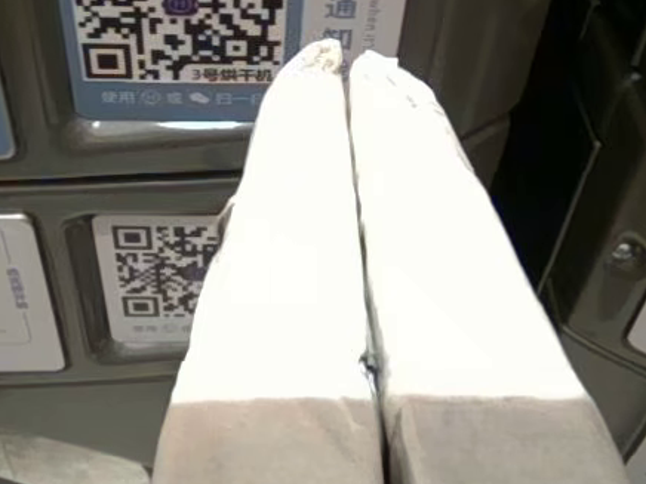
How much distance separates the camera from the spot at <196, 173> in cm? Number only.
32.6

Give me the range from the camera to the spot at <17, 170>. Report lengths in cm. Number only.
31.2

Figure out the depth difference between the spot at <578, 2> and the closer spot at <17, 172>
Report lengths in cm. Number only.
7.7

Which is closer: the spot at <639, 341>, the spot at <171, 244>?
spot at <171, 244>

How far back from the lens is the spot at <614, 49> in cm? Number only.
37.2

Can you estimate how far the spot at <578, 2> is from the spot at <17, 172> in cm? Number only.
22.9

